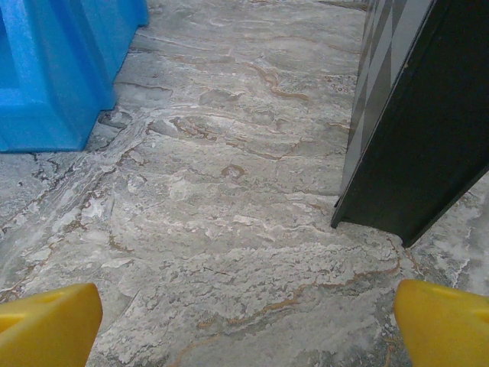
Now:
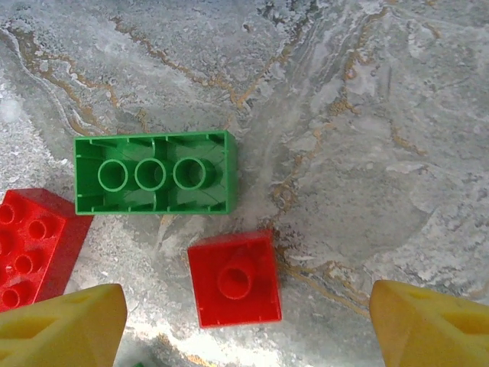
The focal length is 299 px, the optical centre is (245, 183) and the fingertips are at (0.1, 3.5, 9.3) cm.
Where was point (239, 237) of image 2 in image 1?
out of view
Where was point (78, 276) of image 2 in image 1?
out of view
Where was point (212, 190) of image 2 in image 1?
out of view
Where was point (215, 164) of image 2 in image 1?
out of view
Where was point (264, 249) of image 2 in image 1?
out of view
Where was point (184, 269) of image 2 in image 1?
out of view
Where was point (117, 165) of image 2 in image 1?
out of view
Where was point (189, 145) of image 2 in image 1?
out of view
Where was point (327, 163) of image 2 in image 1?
[55, 267]
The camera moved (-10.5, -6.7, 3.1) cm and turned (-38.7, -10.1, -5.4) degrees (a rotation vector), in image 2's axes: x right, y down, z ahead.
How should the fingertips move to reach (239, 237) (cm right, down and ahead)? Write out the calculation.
Same point in image 1: out of view, so can't triangulate
Depth ~ 12.3 cm
Right of the camera = (x - centre x) * depth / focal length = (239 - 245) * 12.3 / 299 = -0.2 cm
Down from the camera = (y - centre y) * depth / focal length = (237 - 183) * 12.3 / 299 = 2.2 cm
From the fingertips = (right, down, depth) - fingertips = (-0.2, 2.2, 12.3) - (0.1, 3.5, 9.3) = (-0.3, -1.3, 3.0) cm
If I closed now, would that point be between the fingertips? no
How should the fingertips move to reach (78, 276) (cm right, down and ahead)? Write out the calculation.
Same point in image 1: out of view, so can't triangulate
Depth ~ 14.6 cm
Right of the camera ~ -8.3 cm
Down from the camera ~ 4.6 cm
From the fingertips = (right, down, depth) - fingertips = (-8.3, 4.6, 14.6) - (0.1, 3.5, 9.3) = (-8.4, 1.1, 5.3) cm
If I closed now, would that point be between the fingertips? no
